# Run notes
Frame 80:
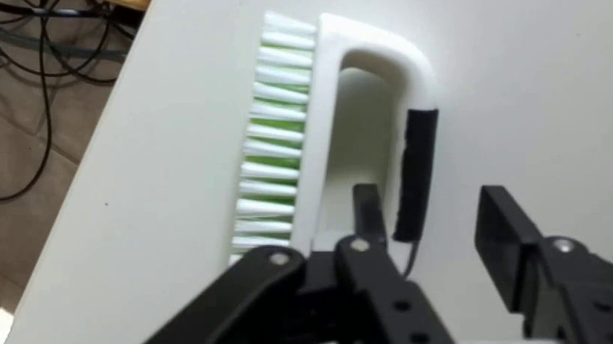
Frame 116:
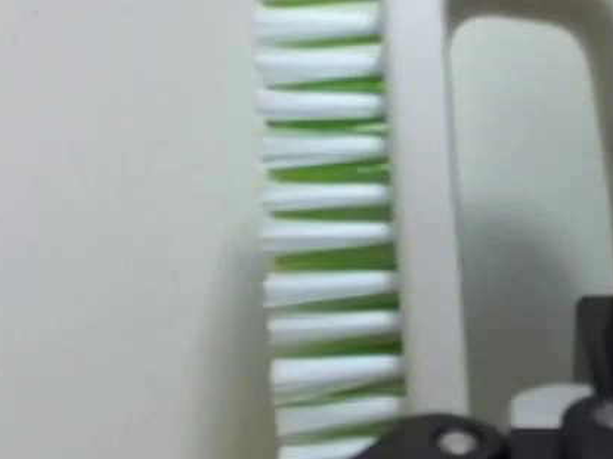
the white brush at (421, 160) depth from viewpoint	0.149 m
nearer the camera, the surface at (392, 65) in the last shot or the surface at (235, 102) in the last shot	the surface at (392, 65) in the last shot
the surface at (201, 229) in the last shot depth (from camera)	0.201 m
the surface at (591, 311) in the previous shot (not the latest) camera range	0.094 m
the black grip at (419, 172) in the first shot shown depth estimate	0.190 m
